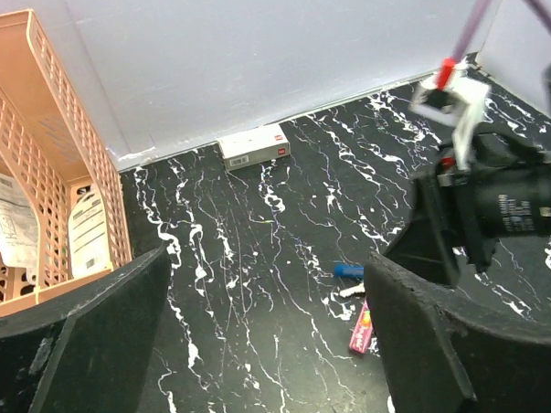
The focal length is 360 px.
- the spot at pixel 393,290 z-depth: 4.4 inches
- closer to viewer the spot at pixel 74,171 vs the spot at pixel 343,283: the spot at pixel 343,283
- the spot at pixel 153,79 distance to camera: 22.6 inches
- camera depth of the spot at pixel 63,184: 22.6 inches
